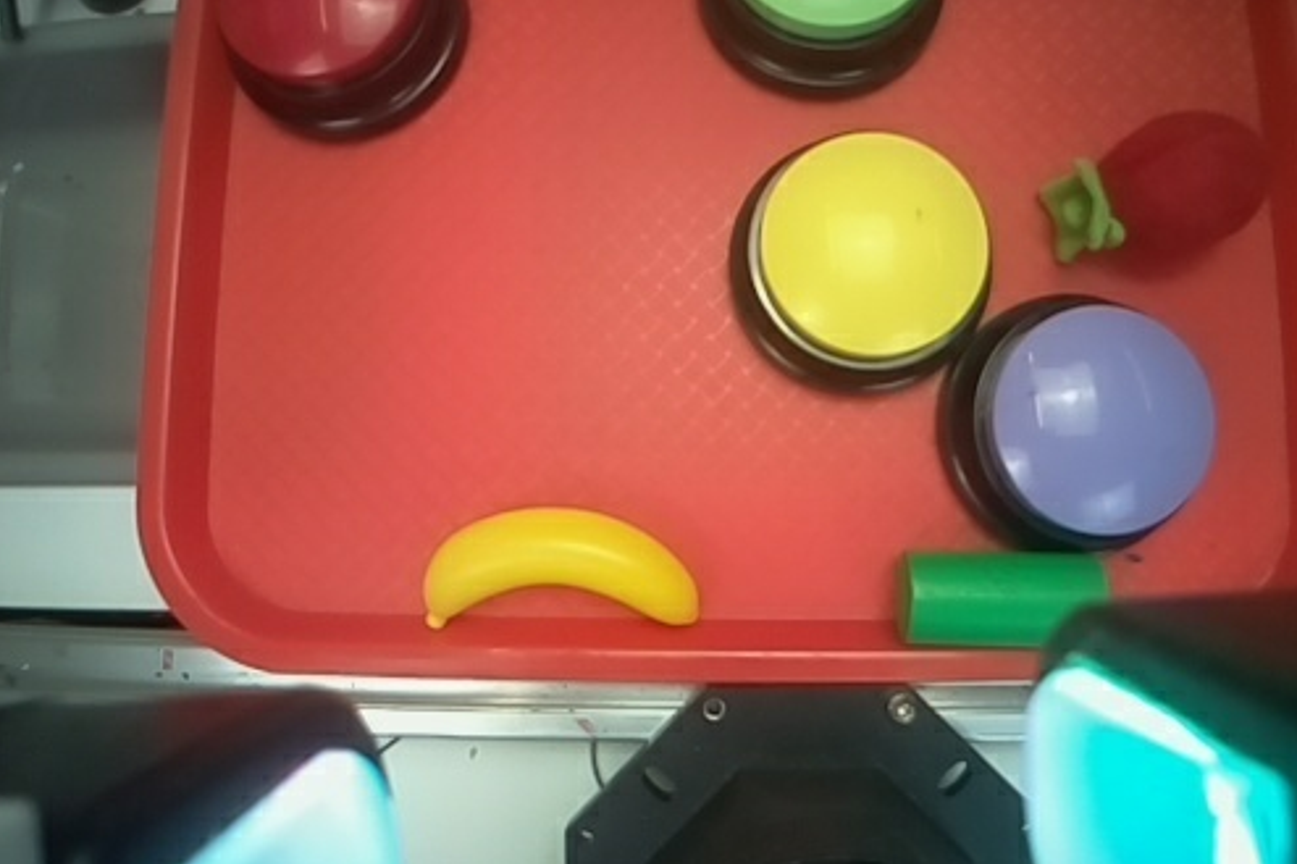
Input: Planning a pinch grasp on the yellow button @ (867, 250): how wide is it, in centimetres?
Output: 7.0 cm
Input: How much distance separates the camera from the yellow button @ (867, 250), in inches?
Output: 10.2 in
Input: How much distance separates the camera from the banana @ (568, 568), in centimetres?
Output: 26.5 cm
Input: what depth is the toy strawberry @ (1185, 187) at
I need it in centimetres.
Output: 26.6 cm
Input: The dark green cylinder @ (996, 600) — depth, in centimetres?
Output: 26.0 cm
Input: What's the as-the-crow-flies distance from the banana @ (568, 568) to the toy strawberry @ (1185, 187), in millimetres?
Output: 226 mm
